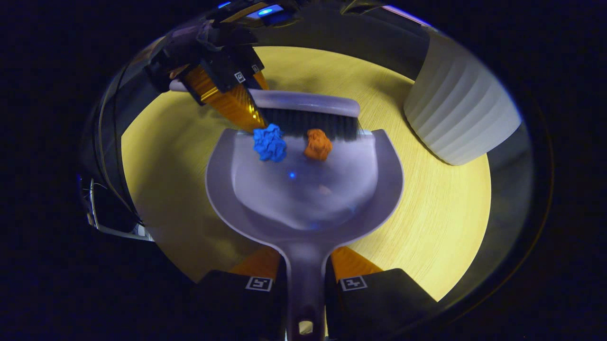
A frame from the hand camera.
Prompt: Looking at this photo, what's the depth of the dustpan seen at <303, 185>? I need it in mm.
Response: 175 mm

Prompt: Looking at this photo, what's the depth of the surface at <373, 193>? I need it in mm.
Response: 166 mm

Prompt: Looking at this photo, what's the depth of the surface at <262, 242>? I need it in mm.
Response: 114 mm

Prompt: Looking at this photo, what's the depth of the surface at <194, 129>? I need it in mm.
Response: 215 mm

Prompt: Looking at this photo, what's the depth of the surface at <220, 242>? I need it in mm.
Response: 147 mm

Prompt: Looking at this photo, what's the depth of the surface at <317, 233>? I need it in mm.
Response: 150 mm

